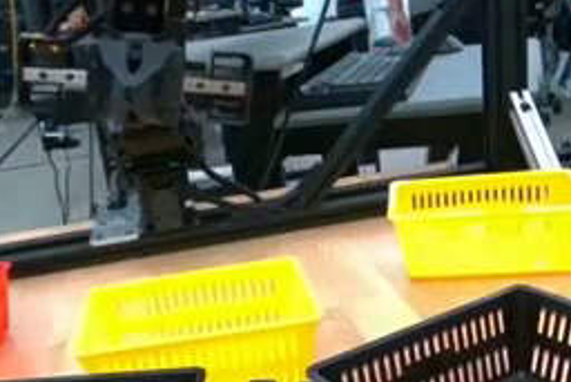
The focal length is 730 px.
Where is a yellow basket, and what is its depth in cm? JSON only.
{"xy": [172, 307], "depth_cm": 52.4}
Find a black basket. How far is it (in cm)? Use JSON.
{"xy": [523, 380], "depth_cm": 42.2}
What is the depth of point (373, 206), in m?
0.766
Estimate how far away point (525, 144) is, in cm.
71.2
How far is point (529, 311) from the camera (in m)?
0.417
